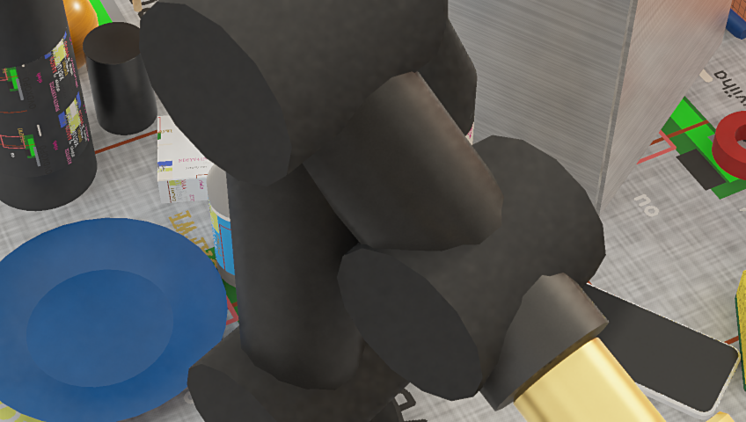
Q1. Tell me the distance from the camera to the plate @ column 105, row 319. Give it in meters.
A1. roughly 1.072 meters

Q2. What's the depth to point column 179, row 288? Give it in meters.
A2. roughly 1.086 meters

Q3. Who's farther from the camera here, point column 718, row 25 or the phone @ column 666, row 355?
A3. point column 718, row 25

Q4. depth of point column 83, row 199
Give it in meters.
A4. roughly 1.157 meters

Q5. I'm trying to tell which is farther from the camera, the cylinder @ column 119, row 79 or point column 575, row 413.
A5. the cylinder @ column 119, row 79

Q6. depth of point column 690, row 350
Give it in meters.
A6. roughly 1.049 meters

